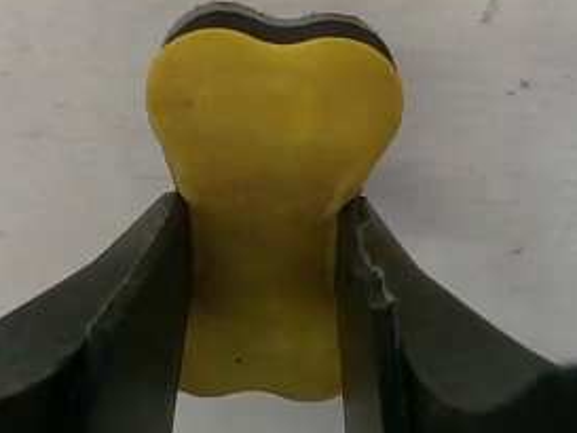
Prompt: which one is more distant the spot at pixel (351, 262) or the yellow bone-shaped eraser at pixel (269, 208)
Response: The yellow bone-shaped eraser at pixel (269, 208).

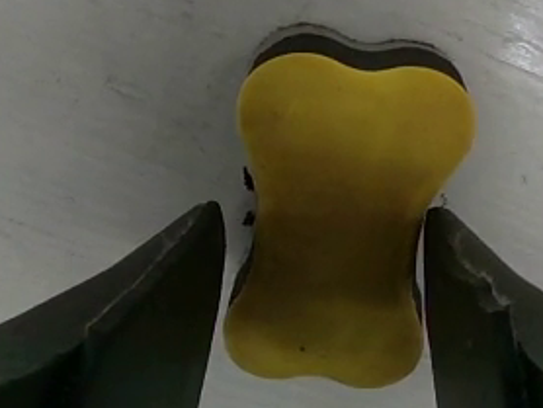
Prompt: which one is more distant the yellow bone-shaped eraser at pixel (336, 200) or the spot at pixel (538, 397)
Response: The yellow bone-shaped eraser at pixel (336, 200).

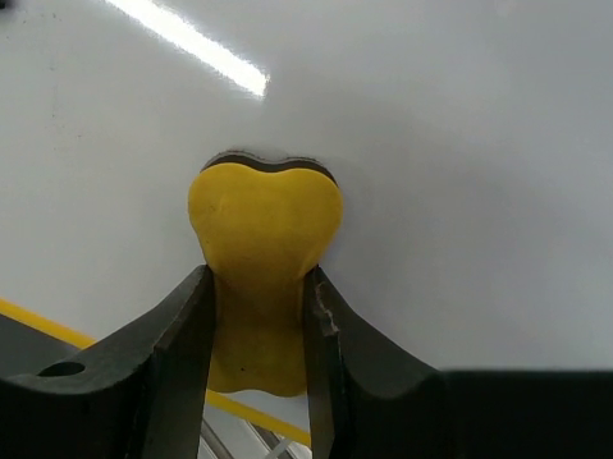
Prompt: which one is more distant the board at pixel (448, 102) or the spot at pixel (111, 278)
Response: The spot at pixel (111, 278).

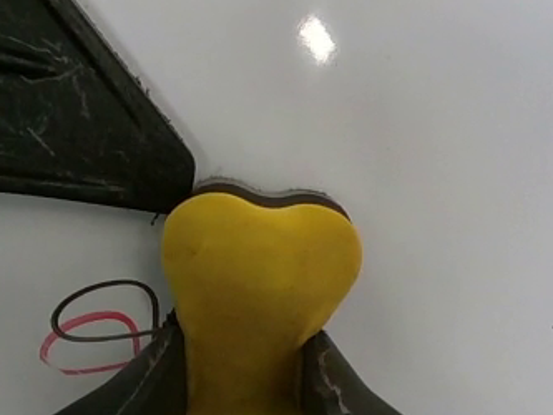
Prompt: which one is more distant the spot at pixel (327, 359) or the spot at pixel (449, 131)
Response: The spot at pixel (449, 131).

